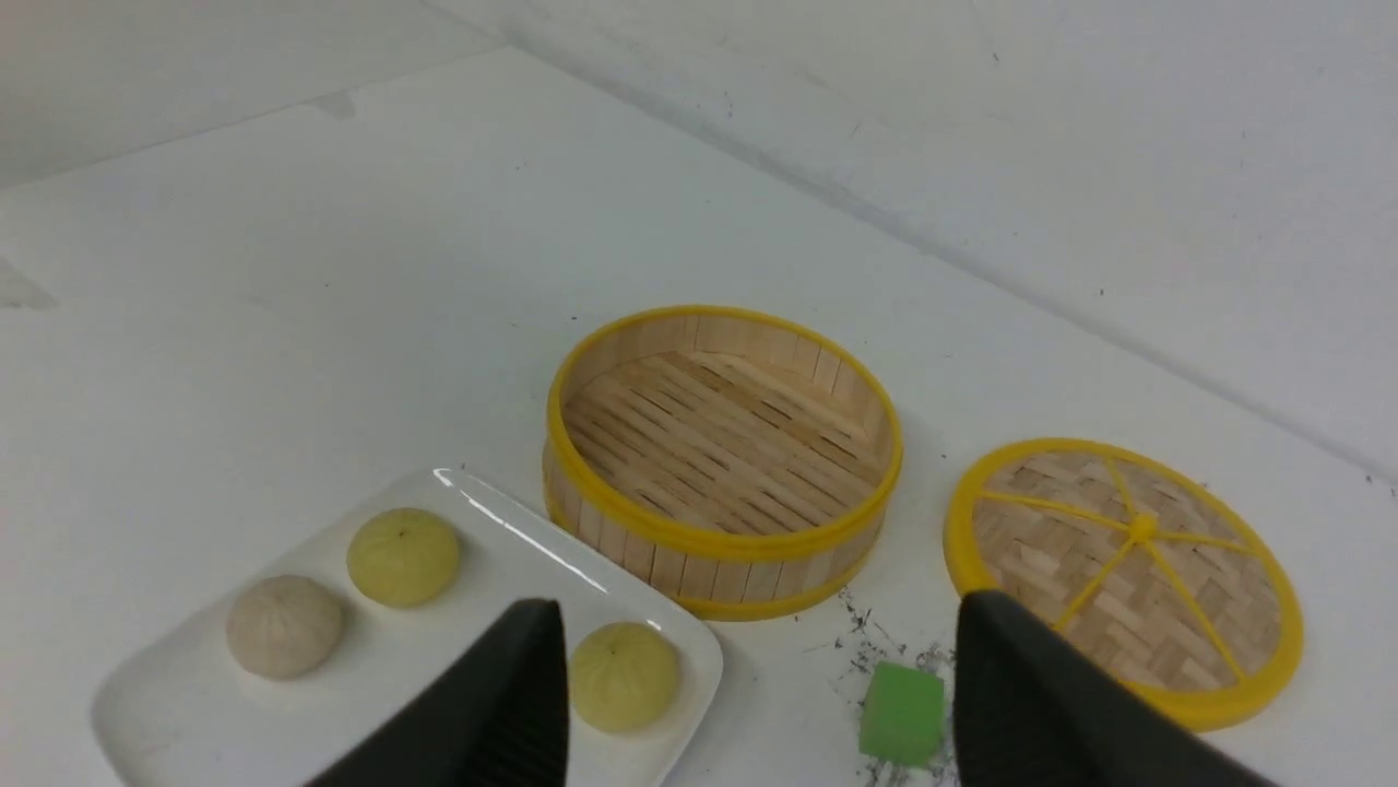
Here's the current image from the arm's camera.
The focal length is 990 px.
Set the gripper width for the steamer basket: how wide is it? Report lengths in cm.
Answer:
Maybe 22.6 cm.
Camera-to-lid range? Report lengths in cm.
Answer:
About 59.2 cm from the camera.
